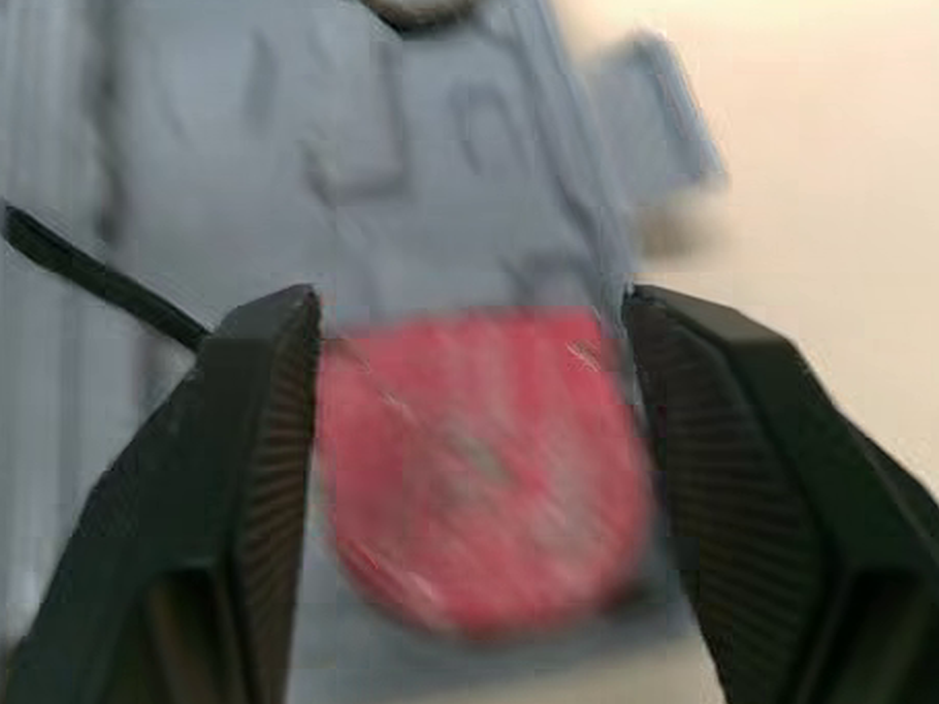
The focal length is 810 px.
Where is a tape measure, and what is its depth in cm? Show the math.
Location: (475, 457)
Edge pixels: (462, 316), (508, 635)
Apparent span = sqrt((508 - 462)^2 + (635 - 316)^2) = 322 px
Actual span: about 5.8 cm
Depth = focal length * actual span / apparent span = 810 * 5.8 / 322 = 14.6 cm
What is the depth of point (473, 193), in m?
0.182
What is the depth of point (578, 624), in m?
0.141
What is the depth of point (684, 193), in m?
0.165
